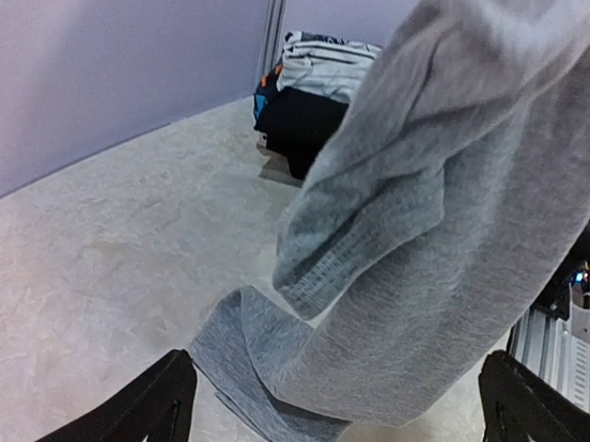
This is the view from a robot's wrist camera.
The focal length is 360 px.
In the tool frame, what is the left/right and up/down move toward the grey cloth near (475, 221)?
5.1cm right; 2.1cm up
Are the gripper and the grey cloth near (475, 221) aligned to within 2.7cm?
Nope
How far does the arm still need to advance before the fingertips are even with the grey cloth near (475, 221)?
5.0cm
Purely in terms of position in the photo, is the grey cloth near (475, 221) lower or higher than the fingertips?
Higher
